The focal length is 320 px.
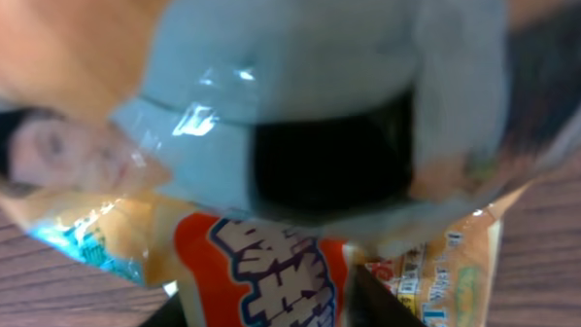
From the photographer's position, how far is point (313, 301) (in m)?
0.069

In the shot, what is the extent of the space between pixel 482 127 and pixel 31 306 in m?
0.194

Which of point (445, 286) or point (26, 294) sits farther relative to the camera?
point (26, 294)

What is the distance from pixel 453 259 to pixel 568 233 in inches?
1.26

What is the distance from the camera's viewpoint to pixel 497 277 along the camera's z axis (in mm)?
101

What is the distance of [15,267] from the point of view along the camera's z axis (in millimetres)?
132

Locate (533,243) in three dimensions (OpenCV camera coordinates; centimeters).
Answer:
(7.3, 2.4, 9.5)

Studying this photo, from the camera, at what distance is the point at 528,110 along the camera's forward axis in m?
0.085

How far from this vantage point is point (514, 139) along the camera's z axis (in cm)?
8.7

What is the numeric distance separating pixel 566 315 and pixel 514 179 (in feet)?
0.173

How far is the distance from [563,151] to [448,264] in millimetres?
45

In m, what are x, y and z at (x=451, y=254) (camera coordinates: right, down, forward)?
(0.050, 0.029, 0.099)

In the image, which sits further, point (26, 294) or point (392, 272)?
point (26, 294)

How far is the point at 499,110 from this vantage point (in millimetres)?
86

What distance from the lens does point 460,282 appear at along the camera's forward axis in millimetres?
100

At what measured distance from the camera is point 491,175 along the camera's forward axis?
0.091 metres

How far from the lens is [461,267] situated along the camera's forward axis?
9.9 centimetres

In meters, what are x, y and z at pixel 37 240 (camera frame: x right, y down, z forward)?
(-0.102, 0.031, 0.123)

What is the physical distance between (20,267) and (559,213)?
199mm

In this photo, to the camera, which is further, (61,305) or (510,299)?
(61,305)

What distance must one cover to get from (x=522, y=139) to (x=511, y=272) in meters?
0.043
